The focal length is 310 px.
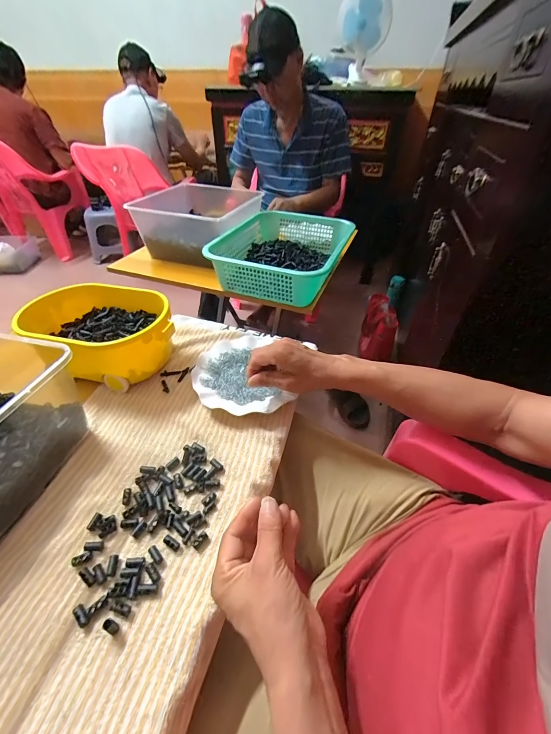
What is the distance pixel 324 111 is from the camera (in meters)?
1.12

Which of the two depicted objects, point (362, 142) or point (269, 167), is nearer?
point (269, 167)

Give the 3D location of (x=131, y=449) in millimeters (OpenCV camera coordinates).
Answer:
(-199, 114, 429)

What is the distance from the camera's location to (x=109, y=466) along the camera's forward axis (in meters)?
0.41

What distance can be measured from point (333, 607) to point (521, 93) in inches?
32.89

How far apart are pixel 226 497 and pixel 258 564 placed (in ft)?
0.43

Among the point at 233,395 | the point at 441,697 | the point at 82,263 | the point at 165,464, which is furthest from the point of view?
the point at 82,263

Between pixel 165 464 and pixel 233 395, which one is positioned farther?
pixel 233 395

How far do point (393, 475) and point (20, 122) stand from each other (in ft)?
7.72

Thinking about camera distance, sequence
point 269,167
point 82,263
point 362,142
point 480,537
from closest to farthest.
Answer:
point 480,537, point 269,167, point 362,142, point 82,263

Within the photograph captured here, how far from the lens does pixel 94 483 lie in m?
0.39

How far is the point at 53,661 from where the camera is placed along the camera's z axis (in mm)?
272

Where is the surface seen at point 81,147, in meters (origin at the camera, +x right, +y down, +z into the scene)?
(-0.887, -1.001, 1.421)

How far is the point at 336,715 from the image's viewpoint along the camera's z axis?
215 millimetres

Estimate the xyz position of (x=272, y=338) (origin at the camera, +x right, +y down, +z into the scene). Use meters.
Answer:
(-0.005, -0.057, 0.617)

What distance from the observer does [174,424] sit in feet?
1.51

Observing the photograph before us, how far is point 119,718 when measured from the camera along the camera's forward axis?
0.815ft

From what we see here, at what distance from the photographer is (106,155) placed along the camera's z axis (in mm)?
1408

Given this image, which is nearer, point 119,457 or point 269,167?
point 119,457

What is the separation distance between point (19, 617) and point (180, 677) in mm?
165

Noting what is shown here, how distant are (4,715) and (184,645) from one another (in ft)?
0.46

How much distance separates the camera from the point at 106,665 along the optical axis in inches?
10.68

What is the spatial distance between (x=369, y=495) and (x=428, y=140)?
5.105ft
